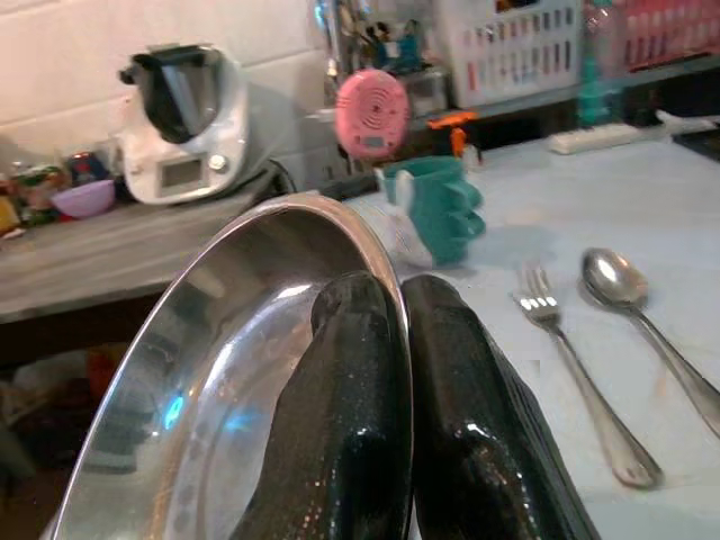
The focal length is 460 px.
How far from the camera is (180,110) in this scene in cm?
94.0

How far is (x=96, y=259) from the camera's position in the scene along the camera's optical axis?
76.4 centimetres

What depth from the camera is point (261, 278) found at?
0.604ft

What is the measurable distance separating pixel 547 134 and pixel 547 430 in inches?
36.99

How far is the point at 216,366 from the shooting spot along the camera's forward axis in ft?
0.63

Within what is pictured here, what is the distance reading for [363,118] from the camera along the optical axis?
0.79m

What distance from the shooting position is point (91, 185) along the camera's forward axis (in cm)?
113.5

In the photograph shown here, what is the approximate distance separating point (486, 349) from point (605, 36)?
854mm

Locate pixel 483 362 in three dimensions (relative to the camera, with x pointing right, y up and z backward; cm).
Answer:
(1.8, -1.5, -6.8)

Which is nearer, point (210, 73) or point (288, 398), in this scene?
point (288, 398)

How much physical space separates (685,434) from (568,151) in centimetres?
57.6

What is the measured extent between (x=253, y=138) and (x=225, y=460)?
2.923ft

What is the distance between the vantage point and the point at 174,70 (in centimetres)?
91.7

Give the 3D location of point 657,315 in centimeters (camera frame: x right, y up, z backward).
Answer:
(20.7, -3.6, -31.7)

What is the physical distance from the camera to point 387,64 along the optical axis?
3.115 ft

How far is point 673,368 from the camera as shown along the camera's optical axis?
0.27 metres

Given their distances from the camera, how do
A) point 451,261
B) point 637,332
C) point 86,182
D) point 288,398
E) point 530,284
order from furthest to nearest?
point 86,182, point 451,261, point 530,284, point 637,332, point 288,398

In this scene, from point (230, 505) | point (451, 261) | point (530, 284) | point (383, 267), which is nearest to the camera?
point (383, 267)

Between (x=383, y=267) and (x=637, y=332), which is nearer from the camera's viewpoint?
(x=383, y=267)

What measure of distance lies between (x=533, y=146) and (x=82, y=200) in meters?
0.99

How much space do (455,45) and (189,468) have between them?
30.69 inches

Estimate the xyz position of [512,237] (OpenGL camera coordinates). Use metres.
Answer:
(0.161, 0.027, -0.484)

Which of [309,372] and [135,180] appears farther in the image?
[135,180]
